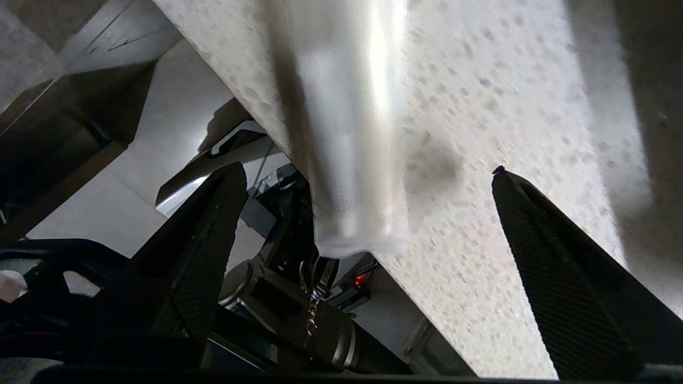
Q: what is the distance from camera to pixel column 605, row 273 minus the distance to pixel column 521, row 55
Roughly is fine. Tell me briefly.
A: Estimated -3 cm.
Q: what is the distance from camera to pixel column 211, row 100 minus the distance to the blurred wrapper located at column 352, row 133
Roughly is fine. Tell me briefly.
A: Estimated 92 cm.
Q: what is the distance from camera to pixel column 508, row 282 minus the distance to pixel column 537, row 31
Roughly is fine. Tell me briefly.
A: Estimated 6 cm.
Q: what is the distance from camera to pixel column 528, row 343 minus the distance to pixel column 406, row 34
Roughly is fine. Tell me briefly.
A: Estimated 9 cm.
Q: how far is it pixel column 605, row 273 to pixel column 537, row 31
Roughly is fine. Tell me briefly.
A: That's roughly 8 cm.
